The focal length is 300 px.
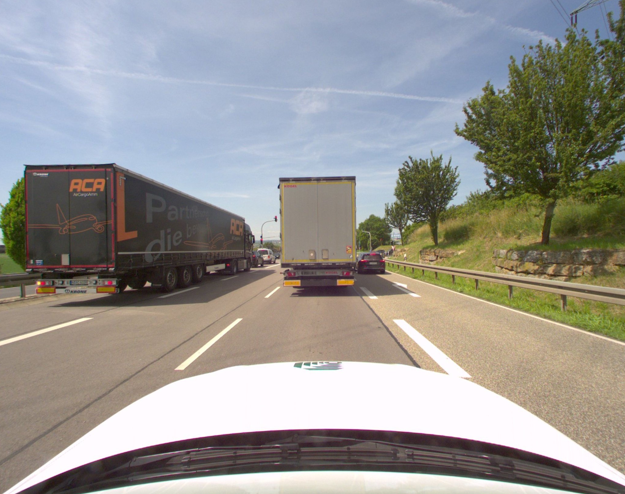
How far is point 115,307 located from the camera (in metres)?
8.23

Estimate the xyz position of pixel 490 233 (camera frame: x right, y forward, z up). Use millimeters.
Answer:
(11418, 18986, 863)

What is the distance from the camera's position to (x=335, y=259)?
9.76m

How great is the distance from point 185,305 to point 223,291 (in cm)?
289

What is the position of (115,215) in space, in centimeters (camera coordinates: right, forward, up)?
(-547, 824, 88)

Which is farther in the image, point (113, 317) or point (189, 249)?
point (189, 249)

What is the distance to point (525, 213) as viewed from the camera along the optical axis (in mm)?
17049

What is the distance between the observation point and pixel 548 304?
7.77 meters

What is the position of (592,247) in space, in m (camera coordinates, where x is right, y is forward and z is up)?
(8.95, 9.42, 0.00)

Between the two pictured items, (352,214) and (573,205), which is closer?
(352,214)

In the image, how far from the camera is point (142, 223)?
944cm

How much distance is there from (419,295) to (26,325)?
10430 millimetres

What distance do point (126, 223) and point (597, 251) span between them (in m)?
14.1

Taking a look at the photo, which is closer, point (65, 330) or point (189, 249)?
point (65, 330)

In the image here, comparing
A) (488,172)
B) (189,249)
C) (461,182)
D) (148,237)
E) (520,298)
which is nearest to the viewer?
(520,298)

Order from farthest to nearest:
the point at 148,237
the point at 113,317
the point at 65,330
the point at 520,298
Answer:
the point at 148,237
the point at 520,298
the point at 113,317
the point at 65,330

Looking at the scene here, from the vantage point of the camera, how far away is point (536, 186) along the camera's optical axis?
10101mm

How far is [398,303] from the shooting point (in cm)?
841

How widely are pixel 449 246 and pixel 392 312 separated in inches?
644

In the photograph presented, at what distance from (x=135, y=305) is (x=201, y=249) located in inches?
225

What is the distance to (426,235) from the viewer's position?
30.6 meters

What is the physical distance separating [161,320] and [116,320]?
1067 millimetres

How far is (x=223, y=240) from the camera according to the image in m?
17.1
